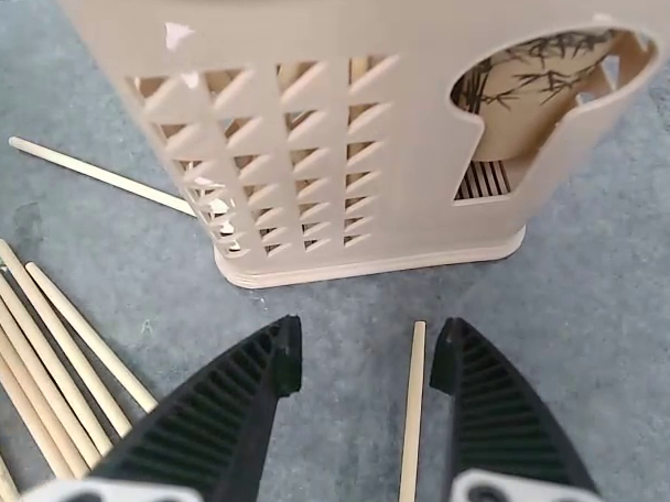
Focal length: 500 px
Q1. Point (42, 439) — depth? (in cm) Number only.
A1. 20.8

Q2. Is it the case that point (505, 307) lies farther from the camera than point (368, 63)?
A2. yes

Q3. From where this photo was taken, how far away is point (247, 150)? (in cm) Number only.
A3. 13.1

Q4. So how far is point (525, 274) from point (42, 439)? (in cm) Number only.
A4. 21.8

